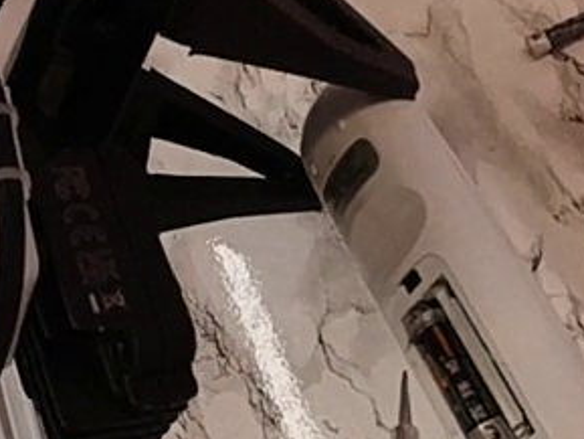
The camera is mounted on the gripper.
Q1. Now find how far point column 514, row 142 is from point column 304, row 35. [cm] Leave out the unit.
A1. 15.2

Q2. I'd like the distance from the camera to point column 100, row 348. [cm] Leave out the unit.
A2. 10.9

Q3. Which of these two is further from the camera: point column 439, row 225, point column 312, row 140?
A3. point column 312, row 140

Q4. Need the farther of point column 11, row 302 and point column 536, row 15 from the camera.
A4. point column 536, row 15

